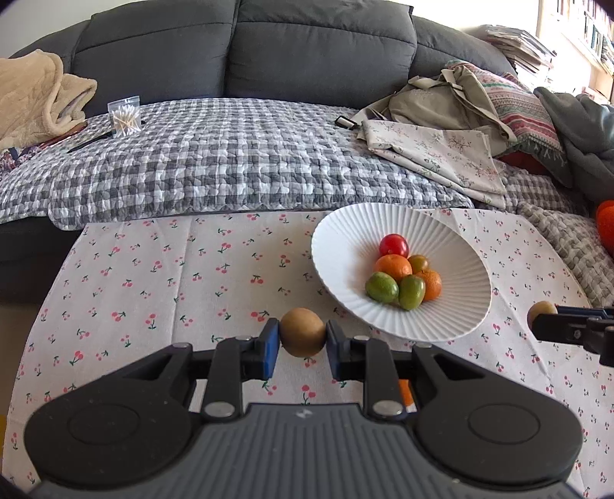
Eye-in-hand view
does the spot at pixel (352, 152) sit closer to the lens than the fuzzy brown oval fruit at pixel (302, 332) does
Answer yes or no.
no
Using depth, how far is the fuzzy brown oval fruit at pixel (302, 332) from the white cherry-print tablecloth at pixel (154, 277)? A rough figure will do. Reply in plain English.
Between the fuzzy brown oval fruit at pixel (302, 332) and the white cherry-print tablecloth at pixel (154, 277), the distance is 23 cm.
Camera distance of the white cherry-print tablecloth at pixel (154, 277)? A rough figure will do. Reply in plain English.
The camera is separated from the white cherry-print tablecloth at pixel (154, 277) by 30 cm.
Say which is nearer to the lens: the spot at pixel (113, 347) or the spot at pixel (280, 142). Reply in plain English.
From the camera's viewpoint, the closer of the spot at pixel (113, 347) and the spot at pixel (280, 142) is the spot at pixel (113, 347).
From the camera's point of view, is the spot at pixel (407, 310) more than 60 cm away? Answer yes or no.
no
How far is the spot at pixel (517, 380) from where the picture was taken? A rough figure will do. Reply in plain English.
From the look of it, the spot at pixel (517, 380) is 22 cm from the camera.
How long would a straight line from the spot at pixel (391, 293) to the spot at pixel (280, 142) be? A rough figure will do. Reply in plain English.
The distance from the spot at pixel (391, 293) to the spot at pixel (280, 142) is 31 cm.
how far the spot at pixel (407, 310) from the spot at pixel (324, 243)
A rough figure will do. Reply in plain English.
The Euclidean distance from the spot at pixel (407, 310) to the spot at pixel (324, 243) measures 11 cm.
